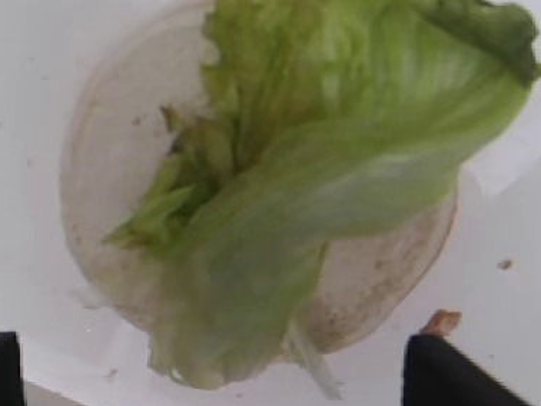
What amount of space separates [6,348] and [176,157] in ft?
0.211

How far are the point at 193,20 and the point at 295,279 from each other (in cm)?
6.0

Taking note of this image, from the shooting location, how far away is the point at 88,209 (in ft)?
0.556

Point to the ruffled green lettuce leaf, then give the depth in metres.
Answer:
(325, 180), 0.133 metres

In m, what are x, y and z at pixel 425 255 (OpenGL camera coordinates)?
(0.036, -0.012, -0.169)

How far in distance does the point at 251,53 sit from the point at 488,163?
0.211 ft

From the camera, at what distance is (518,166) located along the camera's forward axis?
17.1cm

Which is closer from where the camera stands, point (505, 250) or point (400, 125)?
point (400, 125)

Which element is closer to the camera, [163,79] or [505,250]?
[163,79]

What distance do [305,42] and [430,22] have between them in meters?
0.025

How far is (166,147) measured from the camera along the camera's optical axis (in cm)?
16.0

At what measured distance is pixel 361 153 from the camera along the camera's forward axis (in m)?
0.133

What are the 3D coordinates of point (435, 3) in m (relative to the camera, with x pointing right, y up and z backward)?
(0.032, 0.039, -0.141)

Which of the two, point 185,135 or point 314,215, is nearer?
point 314,215

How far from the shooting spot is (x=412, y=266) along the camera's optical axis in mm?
170

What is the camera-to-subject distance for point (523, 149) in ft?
0.554

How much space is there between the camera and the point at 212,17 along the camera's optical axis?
0.149 meters

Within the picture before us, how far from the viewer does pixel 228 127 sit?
0.150 meters
